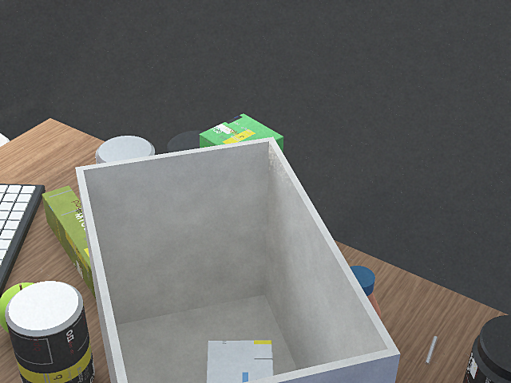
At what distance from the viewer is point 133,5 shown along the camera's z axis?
3486 millimetres

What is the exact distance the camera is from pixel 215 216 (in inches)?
31.96

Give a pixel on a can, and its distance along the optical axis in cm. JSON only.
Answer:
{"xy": [50, 334], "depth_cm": 71.4}

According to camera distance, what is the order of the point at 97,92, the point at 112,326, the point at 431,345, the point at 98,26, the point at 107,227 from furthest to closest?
the point at 98,26
the point at 97,92
the point at 431,345
the point at 107,227
the point at 112,326

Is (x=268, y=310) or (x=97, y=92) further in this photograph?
(x=97, y=92)

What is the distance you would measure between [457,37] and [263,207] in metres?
2.675

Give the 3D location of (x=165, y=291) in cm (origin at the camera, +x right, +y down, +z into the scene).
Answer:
(-10.1, 11.2, 85.4)

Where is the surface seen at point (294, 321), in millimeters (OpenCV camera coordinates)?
(40, 135, 795)

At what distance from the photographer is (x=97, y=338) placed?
0.850 metres

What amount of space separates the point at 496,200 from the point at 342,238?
20.63 inches

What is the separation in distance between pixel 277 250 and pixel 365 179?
1.652 m

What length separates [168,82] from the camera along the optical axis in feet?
9.568

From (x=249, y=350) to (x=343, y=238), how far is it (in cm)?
147.4

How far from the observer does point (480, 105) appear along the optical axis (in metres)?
2.809

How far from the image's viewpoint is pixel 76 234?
0.917 m

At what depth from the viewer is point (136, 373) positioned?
0.808 metres

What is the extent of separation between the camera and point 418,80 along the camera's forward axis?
9.691 feet

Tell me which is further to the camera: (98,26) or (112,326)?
(98,26)
